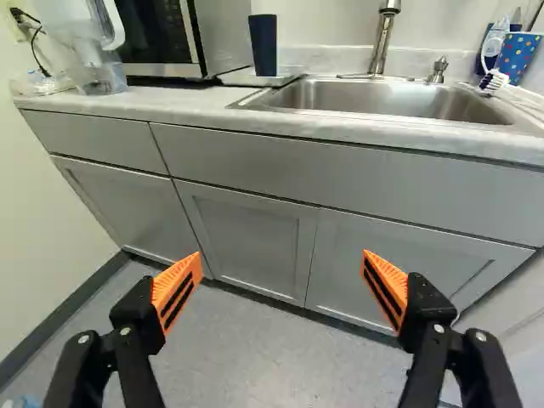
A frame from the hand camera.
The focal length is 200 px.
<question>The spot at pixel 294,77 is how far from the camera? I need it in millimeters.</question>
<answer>662 millimeters</answer>
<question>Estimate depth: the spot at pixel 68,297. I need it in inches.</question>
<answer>35.6 inches</answer>
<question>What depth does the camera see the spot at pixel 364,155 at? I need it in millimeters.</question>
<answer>382 millimeters</answer>
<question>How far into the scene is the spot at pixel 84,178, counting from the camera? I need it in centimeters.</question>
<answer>78.1 centimeters</answer>
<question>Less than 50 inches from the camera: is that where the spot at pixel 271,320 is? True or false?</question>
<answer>true</answer>
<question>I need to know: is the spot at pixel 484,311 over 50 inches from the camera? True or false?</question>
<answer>false</answer>
